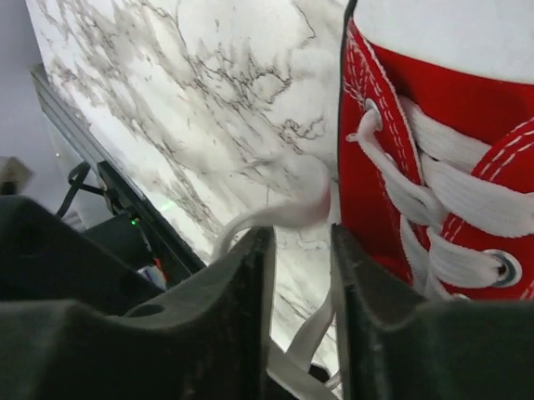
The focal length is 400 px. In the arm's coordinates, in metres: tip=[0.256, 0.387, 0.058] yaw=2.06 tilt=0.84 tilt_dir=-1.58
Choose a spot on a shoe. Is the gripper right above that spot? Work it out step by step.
Shoe: at (523, 61)
Going straight down, the gripper lands at: (373, 188)
Offset right in the image ≈ 0.066 m
Offset up in the image ≈ 0.073 m
Image right, in the arm's axes = (cos(yaw), sin(yaw)) = (cos(2.06), sin(2.06)) = (-0.470, 0.883)
Image up, in the arm's axes = (-sin(yaw), cos(yaw)) = (-0.883, -0.470)
Move = offset right × image right + offset up × image up = 0.066 × (-0.470, 0.883) + 0.073 × (-0.883, -0.470) = (-0.095, 0.024) m
New position = tip + move = (0.256, 0.387) + (-0.095, 0.024) = (0.161, 0.411) m
Distance to move = √((-0.095)² + 0.024²) = 0.098 m
Lined up (within 0.02 m)? 0.098 ≥ 0.02, so no
